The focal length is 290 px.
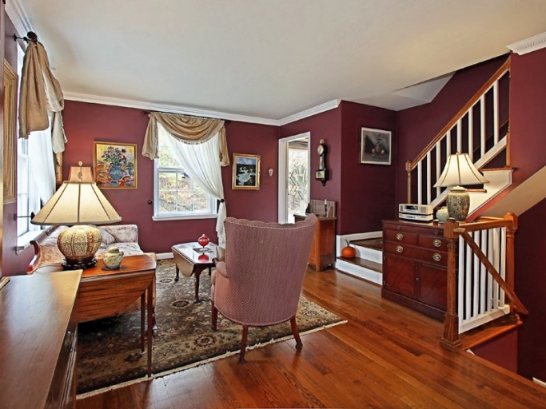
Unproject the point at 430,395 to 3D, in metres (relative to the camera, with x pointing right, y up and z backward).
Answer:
(0.92, -1.12, -1.75)

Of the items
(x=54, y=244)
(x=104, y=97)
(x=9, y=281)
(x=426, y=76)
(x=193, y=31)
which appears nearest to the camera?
(x=9, y=281)

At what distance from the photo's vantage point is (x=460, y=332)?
2.43 m

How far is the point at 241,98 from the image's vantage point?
13.9 feet

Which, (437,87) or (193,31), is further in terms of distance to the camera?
(437,87)

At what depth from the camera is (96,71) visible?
3.23m

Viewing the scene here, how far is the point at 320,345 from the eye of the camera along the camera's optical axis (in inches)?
88.9

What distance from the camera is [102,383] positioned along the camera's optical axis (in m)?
1.73

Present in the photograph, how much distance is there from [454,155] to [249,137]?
352cm

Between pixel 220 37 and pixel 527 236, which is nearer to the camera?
pixel 220 37

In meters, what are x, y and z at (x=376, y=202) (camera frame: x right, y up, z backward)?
(1.65, 0.03, -4.74)

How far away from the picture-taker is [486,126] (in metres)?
3.86

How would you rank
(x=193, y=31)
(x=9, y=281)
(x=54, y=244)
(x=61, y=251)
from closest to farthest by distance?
1. (x=9, y=281)
2. (x=61, y=251)
3. (x=193, y=31)
4. (x=54, y=244)

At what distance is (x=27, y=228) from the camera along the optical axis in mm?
2986

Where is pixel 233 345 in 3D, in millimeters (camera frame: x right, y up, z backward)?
(-297, -1061, -2195)

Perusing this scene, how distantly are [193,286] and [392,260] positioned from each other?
2.25 m

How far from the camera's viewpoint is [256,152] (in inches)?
216

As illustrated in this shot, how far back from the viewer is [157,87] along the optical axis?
3.75 meters

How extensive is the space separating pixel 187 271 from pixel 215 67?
2184mm

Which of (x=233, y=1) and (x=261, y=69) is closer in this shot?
(x=233, y=1)

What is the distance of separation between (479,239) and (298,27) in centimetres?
236

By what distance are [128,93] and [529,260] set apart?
511cm

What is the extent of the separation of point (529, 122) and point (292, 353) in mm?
2795
